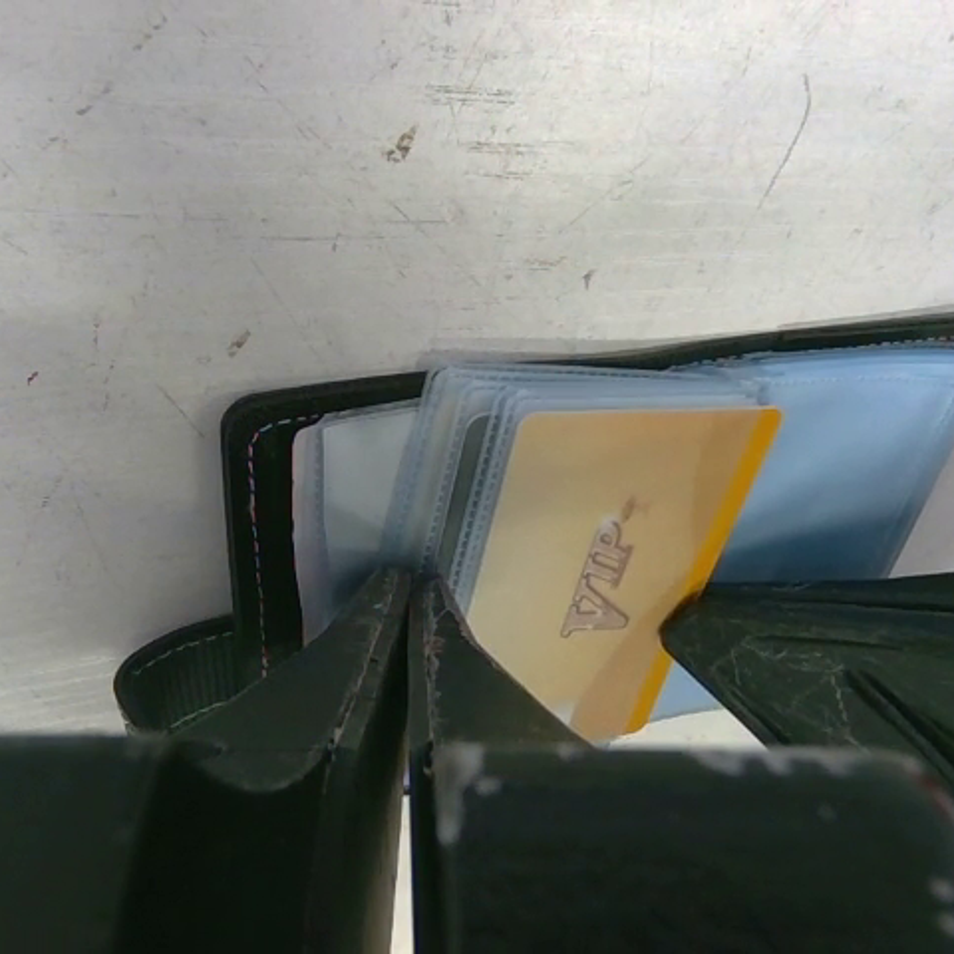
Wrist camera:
In the gripper's forward direction, the gap from the tips to the gold card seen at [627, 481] measures 0.016 m.
To grasp the gold card, the jaws have to slide right.
